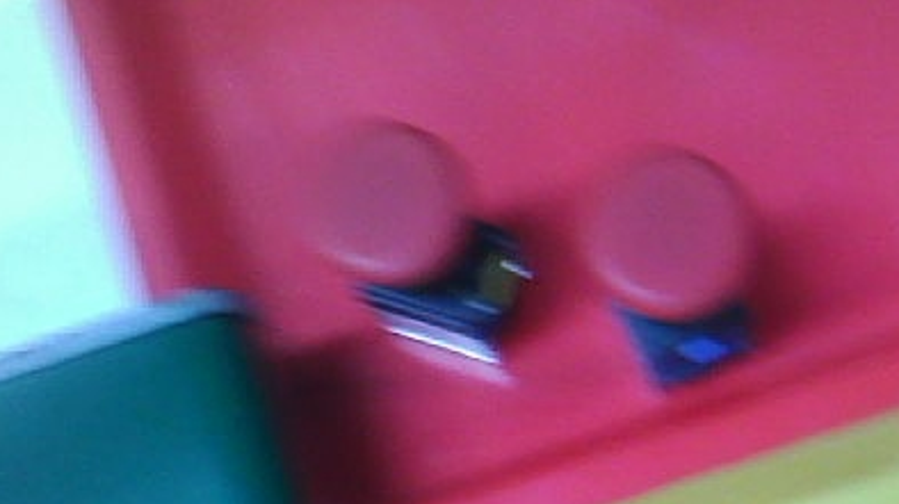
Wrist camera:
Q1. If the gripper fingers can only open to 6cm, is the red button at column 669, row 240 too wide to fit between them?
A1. no

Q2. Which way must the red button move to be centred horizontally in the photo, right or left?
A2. left

